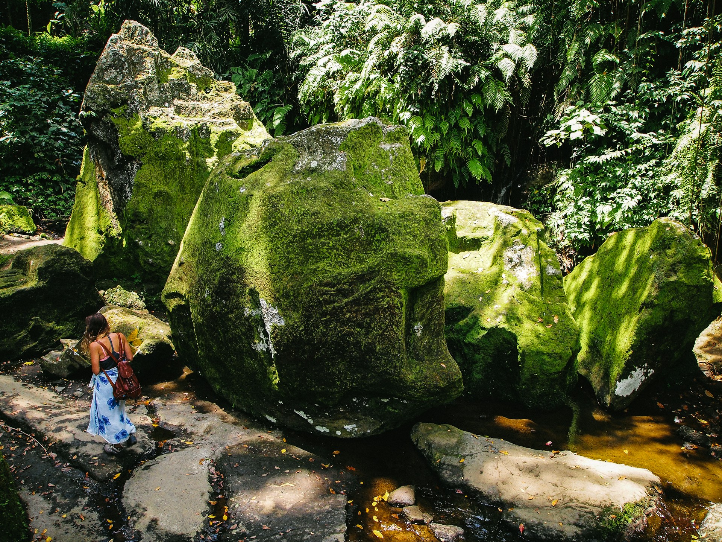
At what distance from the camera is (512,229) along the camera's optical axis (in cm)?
565

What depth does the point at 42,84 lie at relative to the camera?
11.5 m

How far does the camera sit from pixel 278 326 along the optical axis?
3.65 m

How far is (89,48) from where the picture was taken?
12969 millimetres

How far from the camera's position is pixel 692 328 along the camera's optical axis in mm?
4891

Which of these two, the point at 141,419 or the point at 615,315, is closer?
the point at 141,419

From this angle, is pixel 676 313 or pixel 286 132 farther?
pixel 286 132

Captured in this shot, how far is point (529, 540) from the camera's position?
3.05 m

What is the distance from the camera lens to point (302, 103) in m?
9.81

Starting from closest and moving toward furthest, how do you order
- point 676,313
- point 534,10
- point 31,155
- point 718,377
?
point 676,313 < point 718,377 < point 534,10 < point 31,155

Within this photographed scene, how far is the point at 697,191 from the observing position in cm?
677

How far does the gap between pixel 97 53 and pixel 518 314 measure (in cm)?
1411

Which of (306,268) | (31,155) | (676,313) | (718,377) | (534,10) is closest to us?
(306,268)

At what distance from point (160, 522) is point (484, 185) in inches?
351

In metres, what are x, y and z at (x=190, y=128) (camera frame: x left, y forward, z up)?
(2.57, 6.64, 2.15)

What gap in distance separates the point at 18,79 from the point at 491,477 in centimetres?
1422

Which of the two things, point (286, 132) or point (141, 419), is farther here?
point (286, 132)

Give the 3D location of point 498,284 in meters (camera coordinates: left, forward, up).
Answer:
(-1.68, 5.36, -0.17)

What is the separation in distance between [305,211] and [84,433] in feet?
8.73

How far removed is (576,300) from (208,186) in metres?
5.02

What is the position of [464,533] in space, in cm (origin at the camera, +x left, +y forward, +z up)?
(-73, 312, -186)

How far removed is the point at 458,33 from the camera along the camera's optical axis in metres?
8.46

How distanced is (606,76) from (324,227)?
23.2ft
